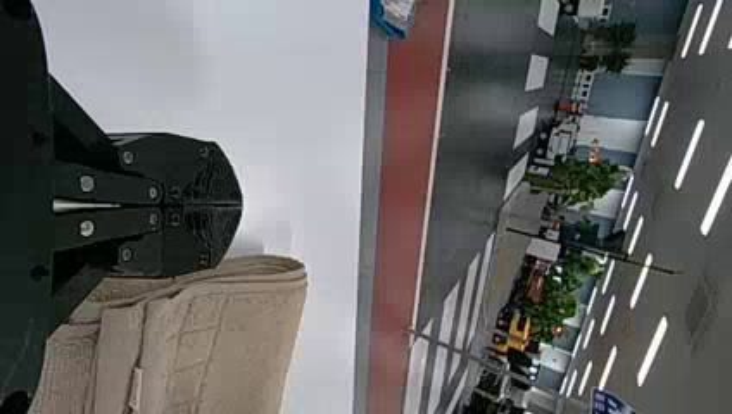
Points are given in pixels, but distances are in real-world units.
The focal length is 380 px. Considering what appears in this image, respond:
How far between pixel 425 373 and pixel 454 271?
133.5cm

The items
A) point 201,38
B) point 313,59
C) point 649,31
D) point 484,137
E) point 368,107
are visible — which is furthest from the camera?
point 649,31

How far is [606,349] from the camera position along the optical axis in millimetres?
9265

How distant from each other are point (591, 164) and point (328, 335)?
9.712m

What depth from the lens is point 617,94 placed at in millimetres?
13168

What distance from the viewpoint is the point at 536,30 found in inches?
228.13

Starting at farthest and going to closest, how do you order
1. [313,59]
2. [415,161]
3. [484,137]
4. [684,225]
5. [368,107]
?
[684,225]
[484,137]
[415,161]
[368,107]
[313,59]

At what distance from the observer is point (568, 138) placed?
853.4 cm

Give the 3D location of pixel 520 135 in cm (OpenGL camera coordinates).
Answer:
(278.7, 126.8, -673.6)

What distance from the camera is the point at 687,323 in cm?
480.4

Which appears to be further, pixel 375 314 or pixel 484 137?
pixel 484 137

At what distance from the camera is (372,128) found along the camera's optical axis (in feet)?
7.097

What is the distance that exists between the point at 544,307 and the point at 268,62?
1158.2 cm

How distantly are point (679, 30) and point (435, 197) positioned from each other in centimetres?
1315.5

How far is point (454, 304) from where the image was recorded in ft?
17.157

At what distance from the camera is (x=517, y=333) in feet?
30.659

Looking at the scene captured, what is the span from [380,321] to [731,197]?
186.01 inches

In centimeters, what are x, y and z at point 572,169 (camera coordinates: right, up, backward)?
(479.5, 82.9, -865.2)

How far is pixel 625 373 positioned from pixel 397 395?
5.644 meters

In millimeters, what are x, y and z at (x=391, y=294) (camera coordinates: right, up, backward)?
(200, -716, -3020)

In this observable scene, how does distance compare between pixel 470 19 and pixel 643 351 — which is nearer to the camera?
pixel 470 19

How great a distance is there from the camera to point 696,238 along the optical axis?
17.505 ft

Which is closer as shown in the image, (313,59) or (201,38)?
(201,38)
